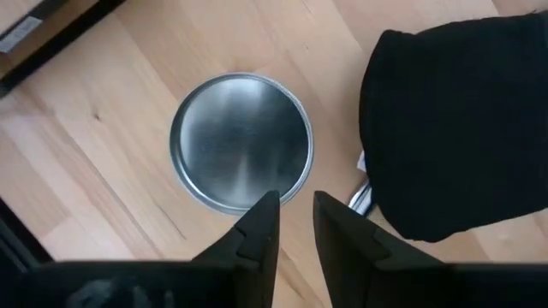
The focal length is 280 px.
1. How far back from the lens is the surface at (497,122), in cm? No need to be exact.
19 cm
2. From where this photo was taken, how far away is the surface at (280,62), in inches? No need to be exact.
8 in
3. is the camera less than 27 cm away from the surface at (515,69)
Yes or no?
yes
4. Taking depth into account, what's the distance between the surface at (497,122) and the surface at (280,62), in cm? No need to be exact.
16 cm
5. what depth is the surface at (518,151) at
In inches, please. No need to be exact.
8 in
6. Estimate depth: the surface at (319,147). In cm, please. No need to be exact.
22 cm
